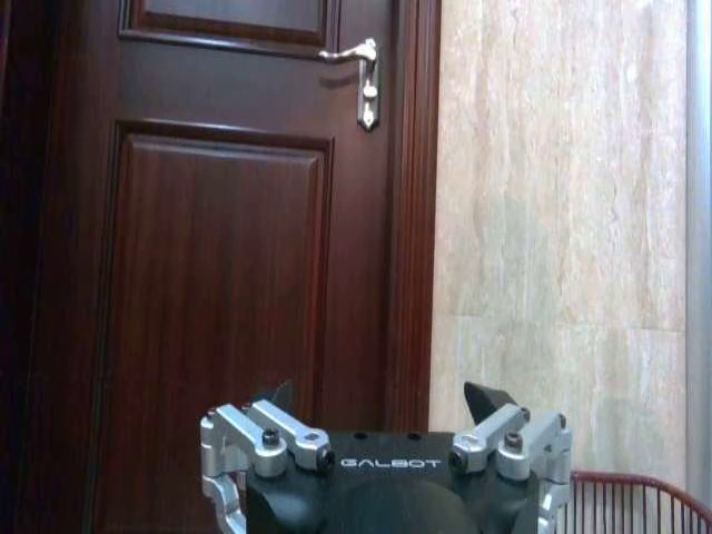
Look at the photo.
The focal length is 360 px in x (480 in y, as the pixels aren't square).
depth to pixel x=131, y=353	68.6 cm
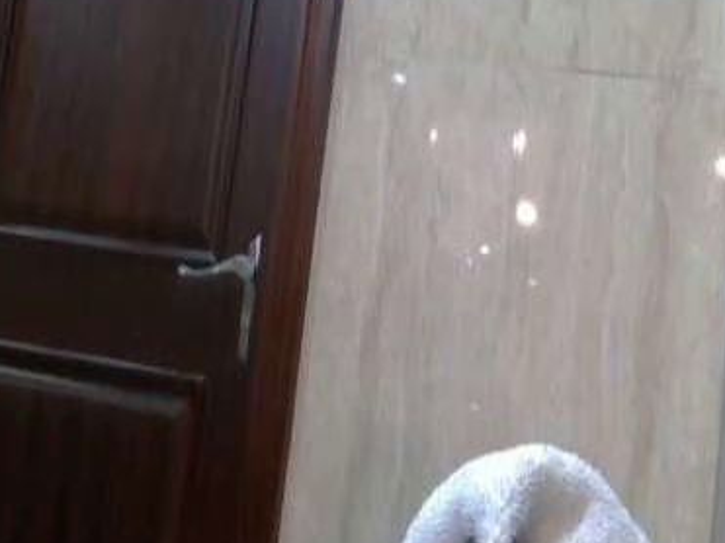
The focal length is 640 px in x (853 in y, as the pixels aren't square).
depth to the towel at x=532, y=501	21.6 cm
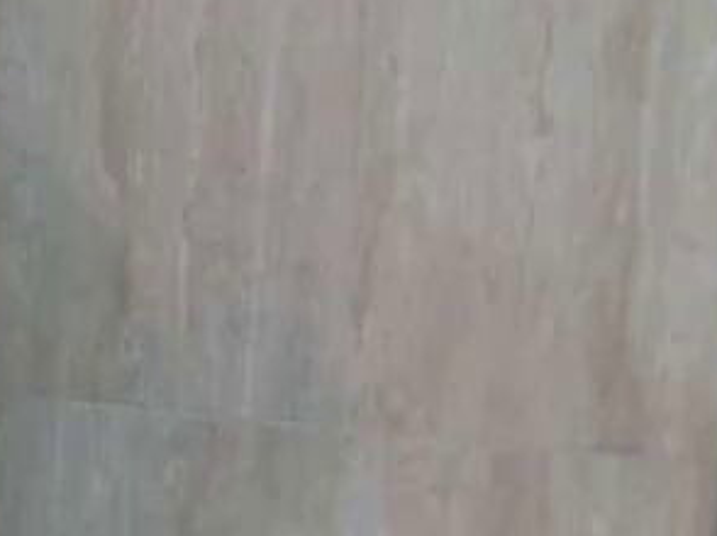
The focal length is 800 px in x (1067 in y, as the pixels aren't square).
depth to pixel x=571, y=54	51.9 cm
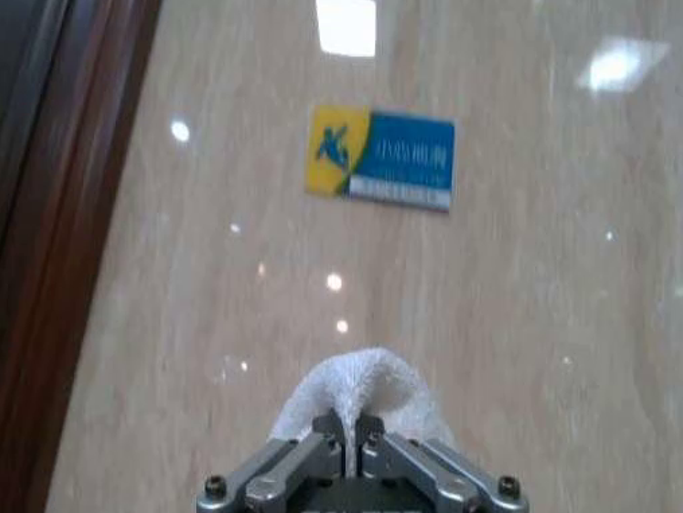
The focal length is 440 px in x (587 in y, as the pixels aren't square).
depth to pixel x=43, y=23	52.5 cm
